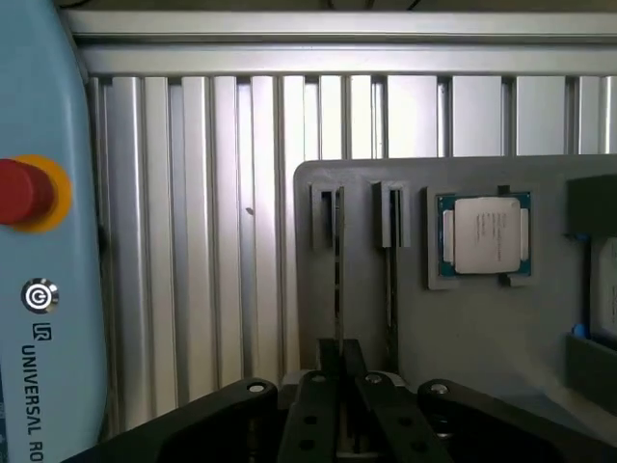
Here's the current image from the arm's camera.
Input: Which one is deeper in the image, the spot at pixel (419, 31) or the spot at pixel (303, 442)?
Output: spot at pixel (419, 31)
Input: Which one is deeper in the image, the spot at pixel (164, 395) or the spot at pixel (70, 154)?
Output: spot at pixel (164, 395)
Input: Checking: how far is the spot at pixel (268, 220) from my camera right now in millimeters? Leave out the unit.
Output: 226
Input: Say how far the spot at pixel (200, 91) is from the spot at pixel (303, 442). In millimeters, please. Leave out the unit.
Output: 201
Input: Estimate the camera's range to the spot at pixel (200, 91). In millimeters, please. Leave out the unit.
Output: 220
